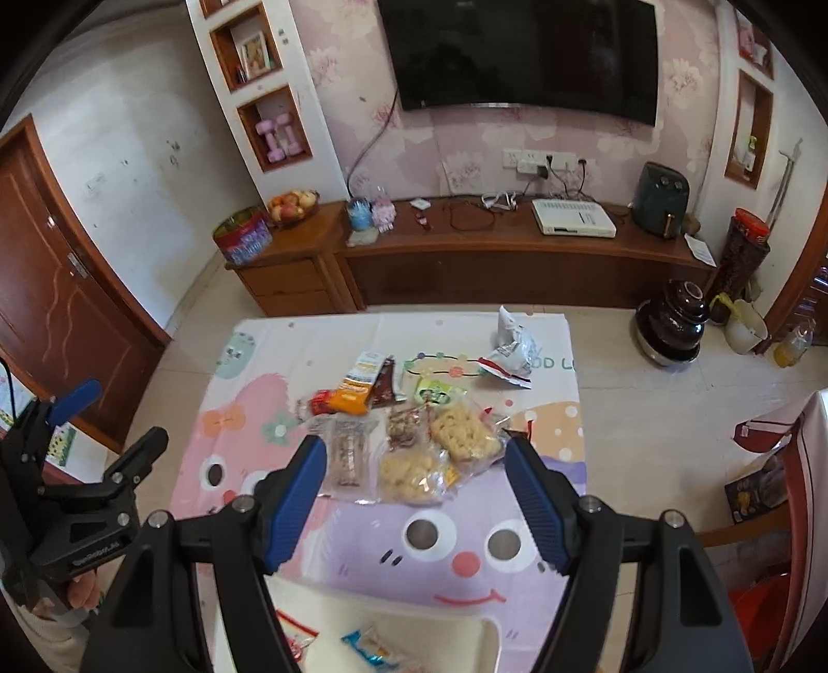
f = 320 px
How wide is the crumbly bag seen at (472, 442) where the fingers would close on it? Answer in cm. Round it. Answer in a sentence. A gripper closing on the crumbly bag seen at (472, 442) needs an opening of about 6cm.
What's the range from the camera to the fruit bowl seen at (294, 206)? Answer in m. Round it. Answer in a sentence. The estimated depth of the fruit bowl seen at (294, 206) from the camera is 1.18m.
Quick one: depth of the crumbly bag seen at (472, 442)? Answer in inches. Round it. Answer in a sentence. Seen from the camera, the crumbly bag seen at (472, 442) lies at a depth of 14in.
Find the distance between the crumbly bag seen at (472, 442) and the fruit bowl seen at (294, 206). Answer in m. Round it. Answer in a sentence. A string stretched from the crumbly bag seen at (472, 442) to the fruit bowl seen at (294, 206) would measure 1.25m.
